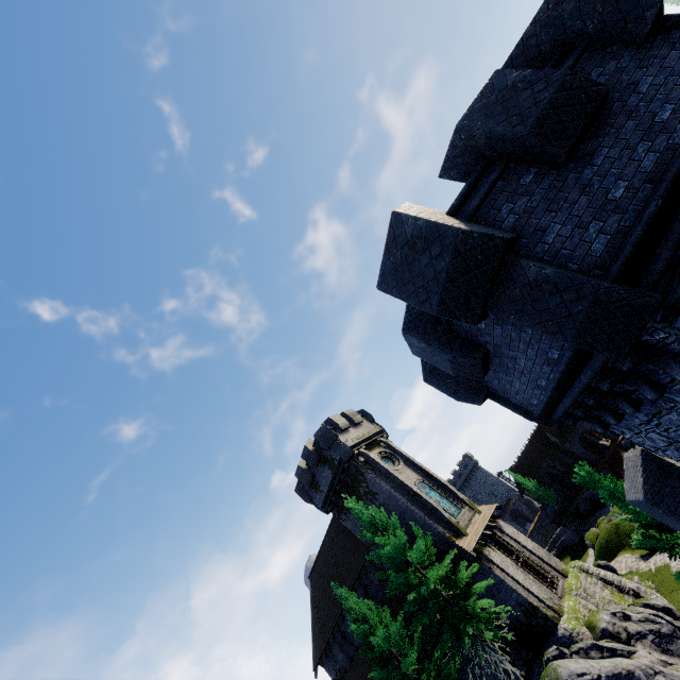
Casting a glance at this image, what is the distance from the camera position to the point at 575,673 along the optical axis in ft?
51.3

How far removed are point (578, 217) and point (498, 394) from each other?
5480 mm

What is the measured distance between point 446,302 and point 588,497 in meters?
58.4

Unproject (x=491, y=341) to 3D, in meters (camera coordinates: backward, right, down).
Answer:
(-6.43, 2.86, 0.03)

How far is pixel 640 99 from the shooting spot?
517 centimetres

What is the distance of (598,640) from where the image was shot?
18.5 meters

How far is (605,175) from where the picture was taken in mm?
4887

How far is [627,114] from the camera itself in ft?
16.9

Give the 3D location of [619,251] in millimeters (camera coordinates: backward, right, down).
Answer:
(-4391, 3615, -1146)

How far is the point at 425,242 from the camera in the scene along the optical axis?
5.17 m

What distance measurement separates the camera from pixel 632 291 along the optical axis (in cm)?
409

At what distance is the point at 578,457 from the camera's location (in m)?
53.9

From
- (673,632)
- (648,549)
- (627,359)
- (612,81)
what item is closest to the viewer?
(627,359)

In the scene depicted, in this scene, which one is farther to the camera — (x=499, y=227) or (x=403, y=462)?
(x=403, y=462)

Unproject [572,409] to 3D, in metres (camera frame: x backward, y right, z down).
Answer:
(-7.22, 4.93, 1.48)

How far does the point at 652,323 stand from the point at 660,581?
32069 mm

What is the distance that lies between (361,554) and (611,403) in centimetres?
2743

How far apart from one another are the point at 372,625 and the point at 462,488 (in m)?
61.3

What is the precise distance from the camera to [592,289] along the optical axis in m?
4.26

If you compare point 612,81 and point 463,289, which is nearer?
point 463,289

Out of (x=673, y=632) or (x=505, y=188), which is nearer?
(x=505, y=188)

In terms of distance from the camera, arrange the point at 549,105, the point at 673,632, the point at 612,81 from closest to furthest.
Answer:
the point at 549,105 → the point at 612,81 → the point at 673,632

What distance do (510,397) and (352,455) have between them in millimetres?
21695
